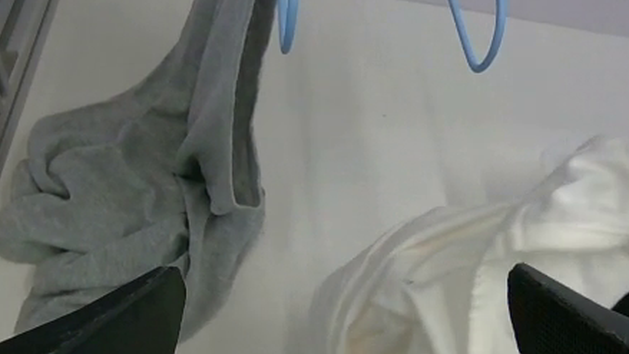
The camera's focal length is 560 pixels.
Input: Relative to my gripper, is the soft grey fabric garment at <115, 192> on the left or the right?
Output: Left.
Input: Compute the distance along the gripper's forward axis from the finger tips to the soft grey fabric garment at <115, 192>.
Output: 22.0 cm.
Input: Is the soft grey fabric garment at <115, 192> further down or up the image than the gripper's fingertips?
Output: Up.
